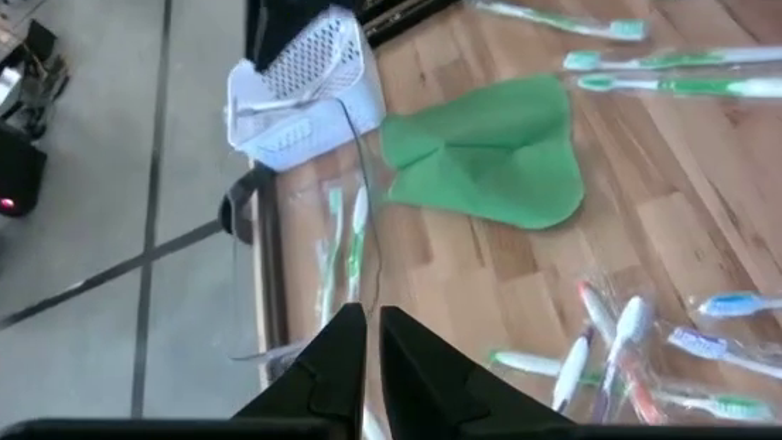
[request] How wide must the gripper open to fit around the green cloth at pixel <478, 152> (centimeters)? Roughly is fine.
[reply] 18 cm
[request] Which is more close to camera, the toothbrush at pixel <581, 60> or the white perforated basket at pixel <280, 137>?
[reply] The toothbrush
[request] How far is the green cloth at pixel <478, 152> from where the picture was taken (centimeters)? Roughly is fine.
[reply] 46 cm
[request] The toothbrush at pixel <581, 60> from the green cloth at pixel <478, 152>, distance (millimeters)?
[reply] 137 mm
